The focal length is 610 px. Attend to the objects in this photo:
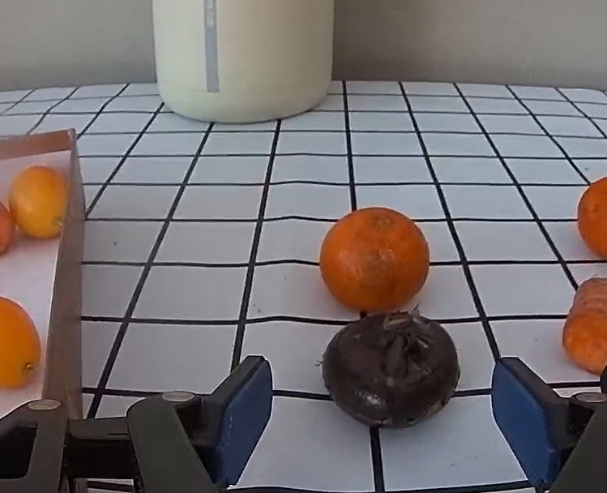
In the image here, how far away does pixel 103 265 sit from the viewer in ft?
0.89

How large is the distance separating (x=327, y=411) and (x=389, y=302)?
0.173 ft

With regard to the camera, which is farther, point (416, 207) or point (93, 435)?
point (416, 207)

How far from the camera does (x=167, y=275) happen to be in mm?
264

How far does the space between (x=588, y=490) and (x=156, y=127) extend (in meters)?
0.39

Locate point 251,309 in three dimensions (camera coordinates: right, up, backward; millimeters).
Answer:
(-21, -25, -242)

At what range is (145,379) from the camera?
0.21 m

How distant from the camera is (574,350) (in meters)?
0.20

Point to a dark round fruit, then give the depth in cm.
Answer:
[391,382], 17.6 cm

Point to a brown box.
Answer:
[63,313]

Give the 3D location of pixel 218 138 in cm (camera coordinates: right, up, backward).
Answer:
(-5.7, 7.1, -39.8)

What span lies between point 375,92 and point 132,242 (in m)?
0.26

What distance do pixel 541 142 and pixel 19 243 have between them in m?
0.33

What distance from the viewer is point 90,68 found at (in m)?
0.54

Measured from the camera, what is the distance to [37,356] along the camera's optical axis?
19.6cm

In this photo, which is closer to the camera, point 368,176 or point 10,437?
point 10,437

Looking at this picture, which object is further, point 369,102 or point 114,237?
point 369,102

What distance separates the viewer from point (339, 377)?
183 millimetres

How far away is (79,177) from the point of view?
0.28 m
